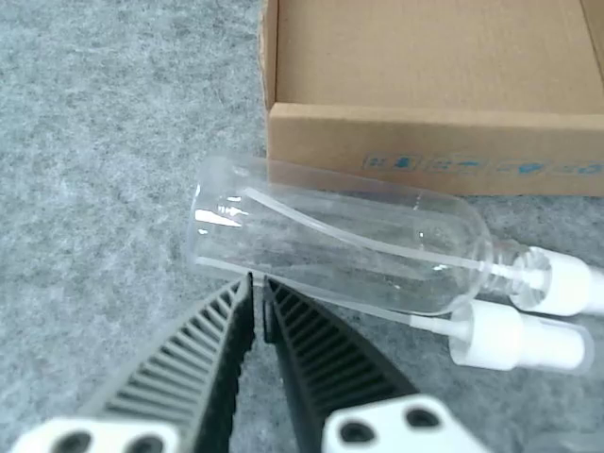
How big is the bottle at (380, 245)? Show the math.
Actual size ≈ 13.5 cm
Edges: (191, 208), (562, 282)
Size in pixels = √((562 − 191)² + (282 − 208)²) = 378 px
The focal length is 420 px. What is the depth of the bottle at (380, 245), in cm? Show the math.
Distance from the camera = focal length × actual size ÷ size in pixels = 420 × 13.5 ÷ 378 = 15.0 cm
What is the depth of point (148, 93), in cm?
18.5
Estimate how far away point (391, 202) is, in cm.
15.2
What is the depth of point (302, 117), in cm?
12.3
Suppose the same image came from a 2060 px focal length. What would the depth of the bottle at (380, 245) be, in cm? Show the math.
Distance from the camera = focal length × actual size ÷ size in pixels = 2060 × 13.5 ÷ 378 = 73.6 cm
